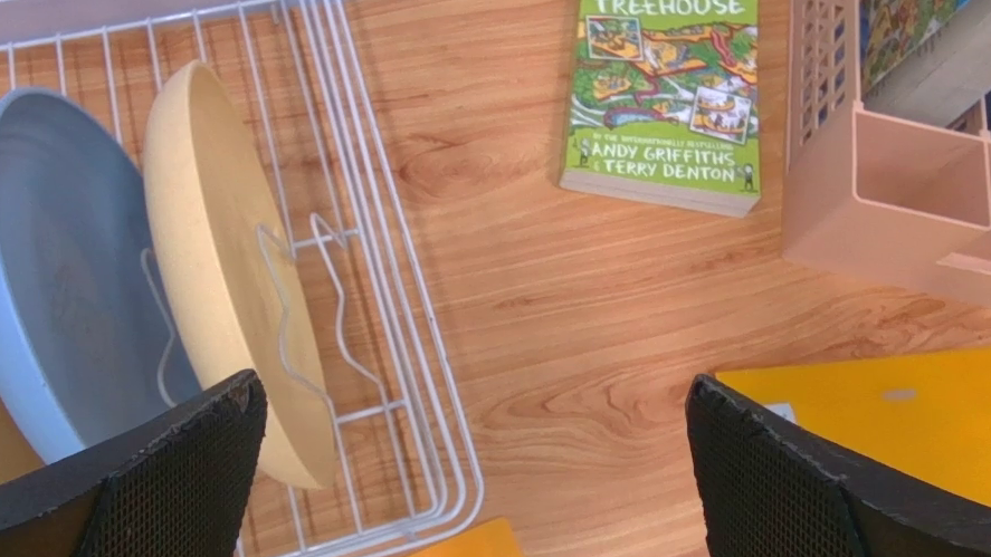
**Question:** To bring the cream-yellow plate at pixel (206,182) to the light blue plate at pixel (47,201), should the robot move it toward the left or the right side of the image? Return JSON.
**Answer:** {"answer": "left"}

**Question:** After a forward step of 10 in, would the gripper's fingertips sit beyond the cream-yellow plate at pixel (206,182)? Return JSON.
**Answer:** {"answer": true}

